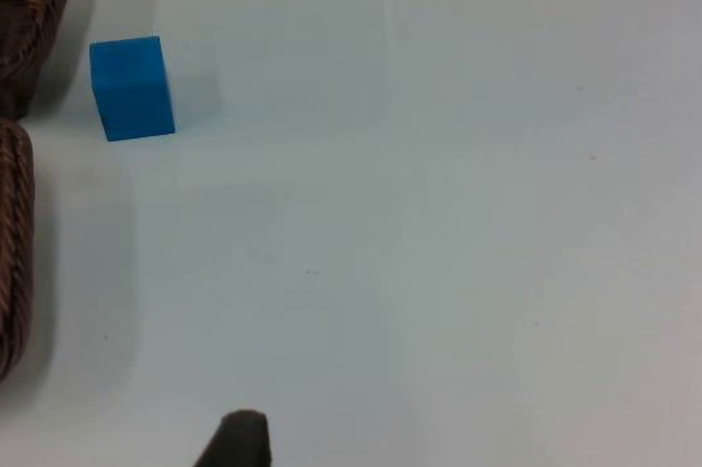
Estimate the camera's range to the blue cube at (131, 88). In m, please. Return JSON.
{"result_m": 0.53}
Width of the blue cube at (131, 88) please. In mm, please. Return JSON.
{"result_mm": 48}
